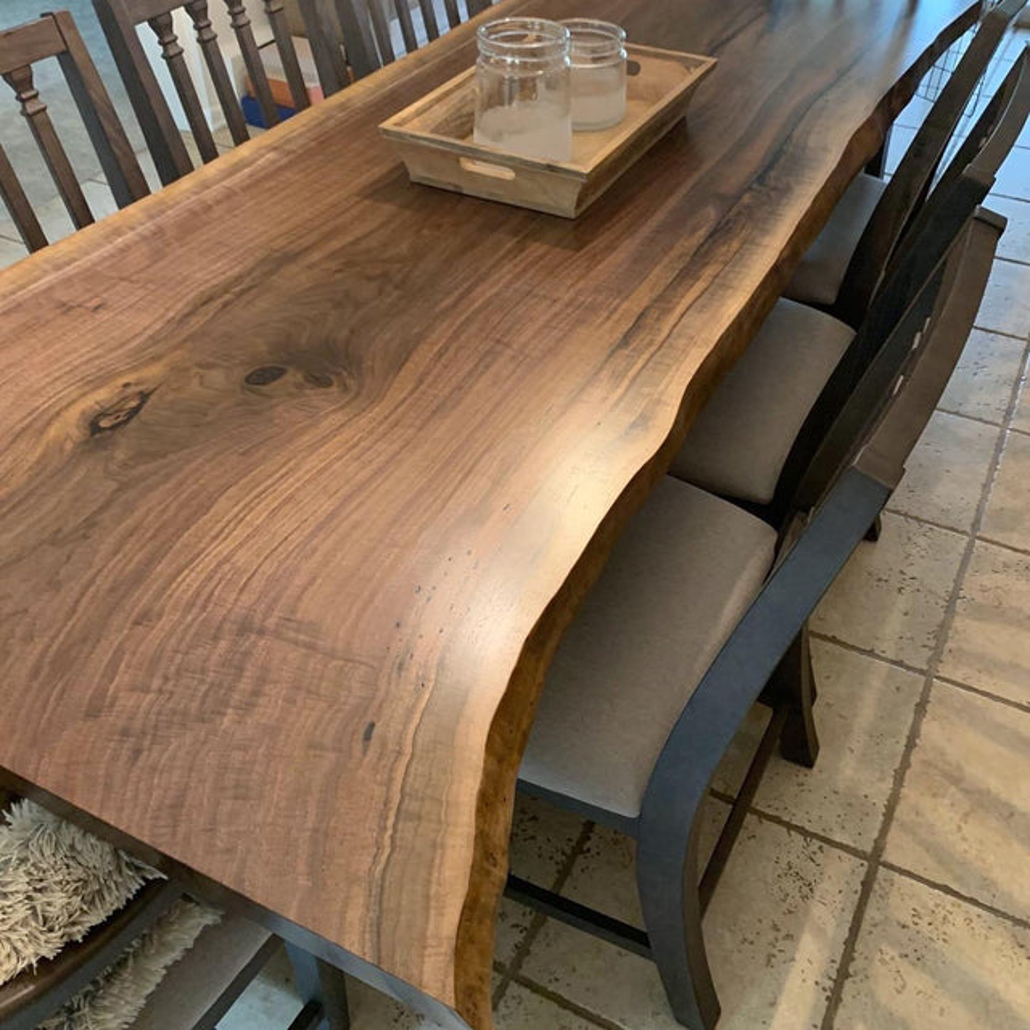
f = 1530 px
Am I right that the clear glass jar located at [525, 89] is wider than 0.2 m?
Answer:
No
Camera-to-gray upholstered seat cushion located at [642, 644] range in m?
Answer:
Approx. 1.70 m
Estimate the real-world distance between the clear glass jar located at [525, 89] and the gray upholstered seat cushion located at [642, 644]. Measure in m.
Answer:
Approx. 0.66 m
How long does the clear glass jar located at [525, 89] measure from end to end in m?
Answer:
Approx. 0.16 m
